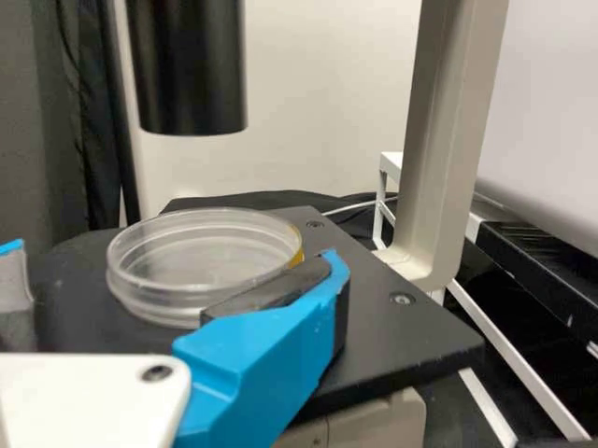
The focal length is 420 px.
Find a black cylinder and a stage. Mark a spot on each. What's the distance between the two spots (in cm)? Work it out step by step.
Black cylinder: pixel (187, 66), depth ~ 14.4 cm
Stage: pixel (403, 345), depth ~ 15.3 cm
Gap across the image ~ 12.4 cm
Depth gap = 15.3 - 14.4 = 0.9 cm
Total distance = sqrt(gap across the image**2 + depth gap**2) = sqrt(12.4**2 + 0.9**2) = 12.4 cm
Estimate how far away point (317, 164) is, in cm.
89.0
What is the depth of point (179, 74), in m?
0.145
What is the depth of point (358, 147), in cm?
88.4
